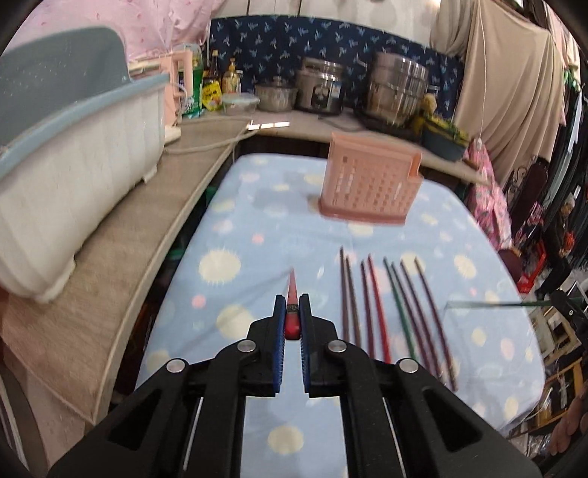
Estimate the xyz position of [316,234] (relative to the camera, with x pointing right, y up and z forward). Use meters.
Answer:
(0.038, 0.007, 0.391)

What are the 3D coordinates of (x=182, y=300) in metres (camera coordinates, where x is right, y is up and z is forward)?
(-0.146, -0.081, 0.270)

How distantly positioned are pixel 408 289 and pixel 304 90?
91.4 centimetres

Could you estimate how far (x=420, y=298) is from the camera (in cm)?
31.2

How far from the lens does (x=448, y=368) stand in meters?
0.225

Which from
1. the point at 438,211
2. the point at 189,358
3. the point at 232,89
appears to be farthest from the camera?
the point at 232,89

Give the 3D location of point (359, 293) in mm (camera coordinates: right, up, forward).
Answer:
(92, -77, 312)

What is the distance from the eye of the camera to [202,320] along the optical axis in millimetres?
255

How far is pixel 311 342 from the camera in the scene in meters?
0.077

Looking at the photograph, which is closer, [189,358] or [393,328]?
[189,358]

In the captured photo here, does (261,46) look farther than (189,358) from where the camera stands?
Yes

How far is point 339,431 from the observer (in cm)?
17.5

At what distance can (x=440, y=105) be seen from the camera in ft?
3.111

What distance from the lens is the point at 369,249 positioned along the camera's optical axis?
0.378 metres

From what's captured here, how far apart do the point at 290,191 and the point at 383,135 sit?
643mm

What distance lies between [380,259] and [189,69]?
2.289 ft

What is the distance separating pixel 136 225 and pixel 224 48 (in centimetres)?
121.6

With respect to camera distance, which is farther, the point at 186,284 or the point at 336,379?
the point at 186,284

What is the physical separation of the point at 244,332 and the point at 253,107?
822mm

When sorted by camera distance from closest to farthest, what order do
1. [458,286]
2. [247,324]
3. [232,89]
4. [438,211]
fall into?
[247,324] → [458,286] → [438,211] → [232,89]

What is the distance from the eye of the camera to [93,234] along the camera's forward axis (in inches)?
9.46

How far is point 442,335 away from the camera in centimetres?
26.4

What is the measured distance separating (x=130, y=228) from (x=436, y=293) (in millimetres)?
474
